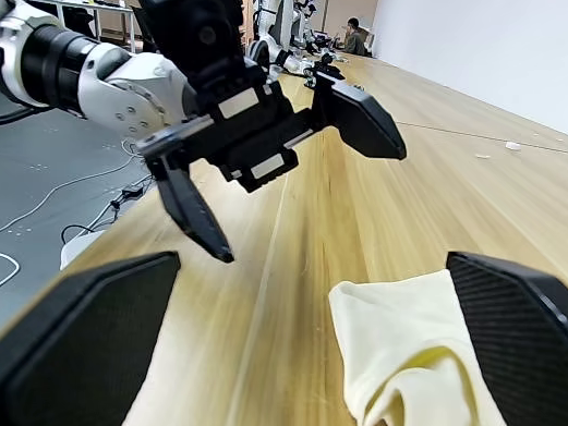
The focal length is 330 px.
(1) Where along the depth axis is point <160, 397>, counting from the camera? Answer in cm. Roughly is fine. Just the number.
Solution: 16
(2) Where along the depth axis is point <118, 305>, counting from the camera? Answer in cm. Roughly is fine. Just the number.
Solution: 7
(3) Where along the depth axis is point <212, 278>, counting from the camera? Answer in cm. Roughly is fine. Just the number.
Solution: 24
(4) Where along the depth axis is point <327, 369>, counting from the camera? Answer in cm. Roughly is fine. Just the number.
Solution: 19
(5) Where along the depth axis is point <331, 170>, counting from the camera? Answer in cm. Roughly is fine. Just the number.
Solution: 47
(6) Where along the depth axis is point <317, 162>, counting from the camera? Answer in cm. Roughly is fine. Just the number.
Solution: 49
